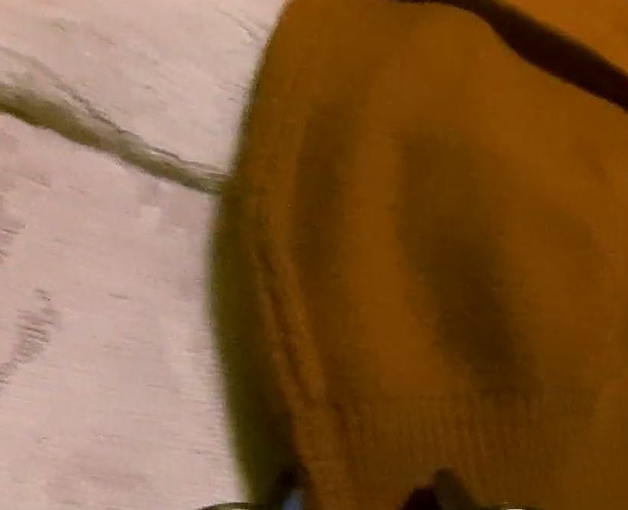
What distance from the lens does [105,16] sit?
20.3 centimetres

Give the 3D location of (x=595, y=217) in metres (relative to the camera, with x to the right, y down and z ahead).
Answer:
(0.112, -0.018, 0.213)

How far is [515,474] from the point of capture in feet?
0.519

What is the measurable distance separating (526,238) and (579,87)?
6.55 inches

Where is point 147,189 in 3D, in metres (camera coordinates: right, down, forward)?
(-0.053, -0.022, 0.181)

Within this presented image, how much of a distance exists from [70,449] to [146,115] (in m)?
0.110

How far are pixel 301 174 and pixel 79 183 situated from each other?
2.80 inches

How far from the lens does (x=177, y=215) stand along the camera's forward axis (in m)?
0.179

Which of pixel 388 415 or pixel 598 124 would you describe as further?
pixel 598 124

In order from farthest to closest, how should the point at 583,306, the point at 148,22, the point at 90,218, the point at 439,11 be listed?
the point at 439,11 → the point at 148,22 → the point at 583,306 → the point at 90,218

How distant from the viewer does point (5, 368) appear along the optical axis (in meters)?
0.137

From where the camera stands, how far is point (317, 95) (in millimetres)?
203

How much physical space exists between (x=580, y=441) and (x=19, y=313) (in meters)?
0.180

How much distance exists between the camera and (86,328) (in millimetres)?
151

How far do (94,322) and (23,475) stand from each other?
4.7cm

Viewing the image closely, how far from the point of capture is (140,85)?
0.192 metres

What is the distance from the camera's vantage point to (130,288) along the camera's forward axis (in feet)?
0.531

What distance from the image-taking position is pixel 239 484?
14.1 centimetres

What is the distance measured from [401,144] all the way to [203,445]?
12.0 cm

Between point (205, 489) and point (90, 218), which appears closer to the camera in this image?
point (205, 489)

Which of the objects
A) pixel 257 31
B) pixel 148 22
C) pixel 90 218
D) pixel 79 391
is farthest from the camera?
pixel 257 31

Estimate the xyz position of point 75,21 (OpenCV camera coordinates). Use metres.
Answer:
(-0.091, -0.091, 0.195)

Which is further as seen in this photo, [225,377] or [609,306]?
[609,306]
